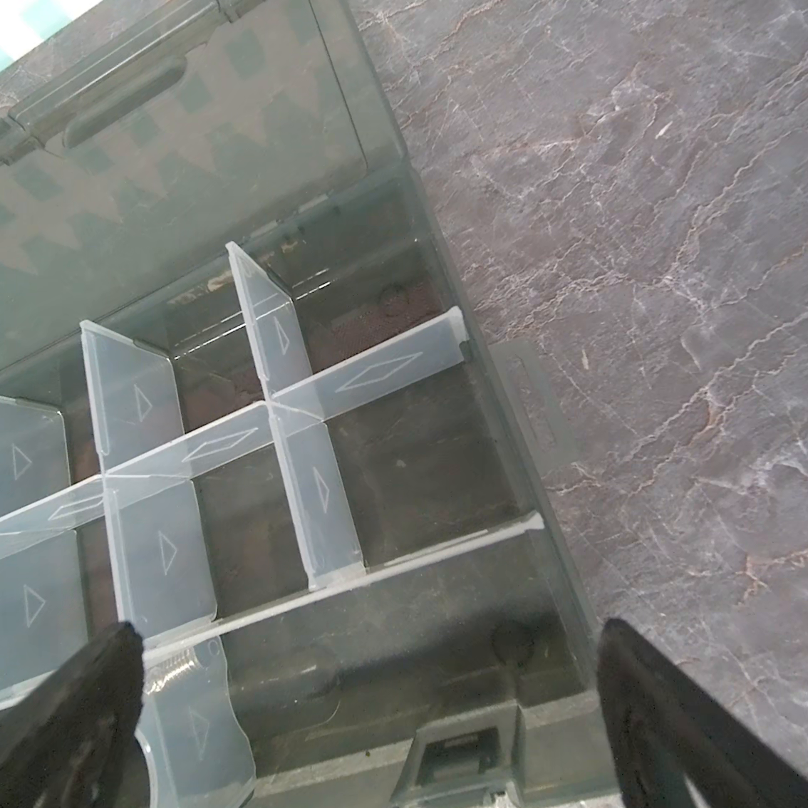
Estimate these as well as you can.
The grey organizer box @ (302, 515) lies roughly 0.07 m from the fingertips.
